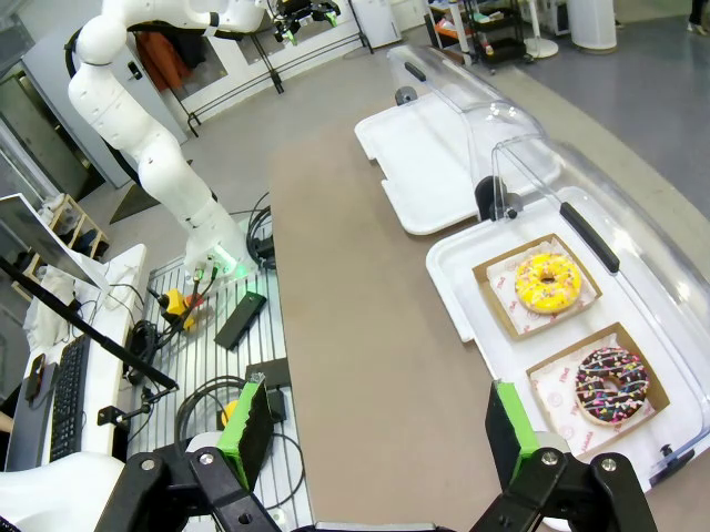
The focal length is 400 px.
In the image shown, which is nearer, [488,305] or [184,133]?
[488,305]

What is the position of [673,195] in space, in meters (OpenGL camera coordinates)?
(1.536, 0.381, -1.480)

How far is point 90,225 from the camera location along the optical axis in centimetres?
338.6

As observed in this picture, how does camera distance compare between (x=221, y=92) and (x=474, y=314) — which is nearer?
(x=474, y=314)

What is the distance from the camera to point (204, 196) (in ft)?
2.972

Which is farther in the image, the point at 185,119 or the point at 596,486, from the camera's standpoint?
the point at 185,119

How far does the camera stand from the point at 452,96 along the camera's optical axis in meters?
0.602

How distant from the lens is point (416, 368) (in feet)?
1.755

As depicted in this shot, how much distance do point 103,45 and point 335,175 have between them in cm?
58.8

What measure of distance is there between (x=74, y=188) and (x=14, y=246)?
160.2cm

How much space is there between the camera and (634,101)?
2014 mm

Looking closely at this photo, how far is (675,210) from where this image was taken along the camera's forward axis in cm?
143.6

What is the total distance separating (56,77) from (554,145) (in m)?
4.125

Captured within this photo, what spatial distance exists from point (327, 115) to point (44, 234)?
2.445 metres

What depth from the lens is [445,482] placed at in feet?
1.397

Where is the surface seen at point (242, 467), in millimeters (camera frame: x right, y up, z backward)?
(-31, -54, -100)

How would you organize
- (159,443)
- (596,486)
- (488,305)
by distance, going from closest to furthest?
(596,486) → (488,305) → (159,443)

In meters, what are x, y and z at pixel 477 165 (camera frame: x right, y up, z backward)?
(0.195, 0.175, -0.610)

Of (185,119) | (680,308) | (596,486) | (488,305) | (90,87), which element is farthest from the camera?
(185,119)

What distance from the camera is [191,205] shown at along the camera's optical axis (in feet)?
2.871

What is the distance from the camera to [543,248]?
1.793 feet

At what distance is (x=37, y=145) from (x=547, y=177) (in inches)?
194.99

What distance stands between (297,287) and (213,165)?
276.2cm
